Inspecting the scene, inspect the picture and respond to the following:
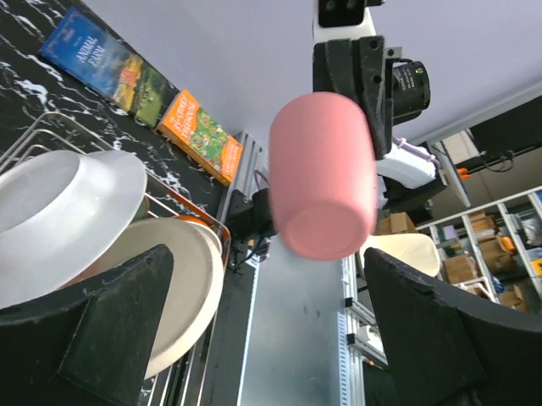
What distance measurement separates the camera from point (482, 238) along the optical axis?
11.867ft

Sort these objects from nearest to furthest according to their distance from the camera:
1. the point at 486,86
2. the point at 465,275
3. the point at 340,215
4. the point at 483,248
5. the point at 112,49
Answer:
the point at 340,215 < the point at 112,49 < the point at 486,86 < the point at 465,275 < the point at 483,248

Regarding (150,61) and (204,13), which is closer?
(204,13)

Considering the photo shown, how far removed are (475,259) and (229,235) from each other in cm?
369.0

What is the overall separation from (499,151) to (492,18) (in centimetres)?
39.6

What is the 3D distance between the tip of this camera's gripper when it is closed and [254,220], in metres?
0.521

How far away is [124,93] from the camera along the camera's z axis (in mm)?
620

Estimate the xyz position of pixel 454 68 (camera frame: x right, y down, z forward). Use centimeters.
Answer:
(40.3, -30.4, 72.4)

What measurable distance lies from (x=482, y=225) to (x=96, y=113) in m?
4.150

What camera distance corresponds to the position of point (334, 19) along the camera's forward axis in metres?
0.299

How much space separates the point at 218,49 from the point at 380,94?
58.7cm

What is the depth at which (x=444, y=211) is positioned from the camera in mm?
4169

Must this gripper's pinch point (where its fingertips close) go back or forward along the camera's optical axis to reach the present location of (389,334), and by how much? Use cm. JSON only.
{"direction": "back", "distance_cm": 3.3}

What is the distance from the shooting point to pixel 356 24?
0.986 feet

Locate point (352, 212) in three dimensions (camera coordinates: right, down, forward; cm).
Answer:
(4.3, 0.4, 17.7)

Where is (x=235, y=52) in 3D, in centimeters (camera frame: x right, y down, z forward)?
(-8.5, -34.9, 74.8)

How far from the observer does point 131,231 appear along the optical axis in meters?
0.424

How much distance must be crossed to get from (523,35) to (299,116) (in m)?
0.718

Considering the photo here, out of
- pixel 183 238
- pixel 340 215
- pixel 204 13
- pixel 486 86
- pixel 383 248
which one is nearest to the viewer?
pixel 340 215

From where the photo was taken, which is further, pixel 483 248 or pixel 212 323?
pixel 483 248

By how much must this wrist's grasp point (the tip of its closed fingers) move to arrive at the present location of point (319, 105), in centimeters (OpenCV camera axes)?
(3.4, -8.8, 7.5)

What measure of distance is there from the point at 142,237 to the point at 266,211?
10.53 inches

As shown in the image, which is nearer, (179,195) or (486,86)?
(179,195)

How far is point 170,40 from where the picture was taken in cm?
73.2

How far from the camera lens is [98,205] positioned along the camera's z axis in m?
0.306

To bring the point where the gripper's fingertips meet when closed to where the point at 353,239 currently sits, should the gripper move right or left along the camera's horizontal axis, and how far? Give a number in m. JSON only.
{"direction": "right", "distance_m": 0.049}

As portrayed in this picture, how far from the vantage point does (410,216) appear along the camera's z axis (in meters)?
4.289
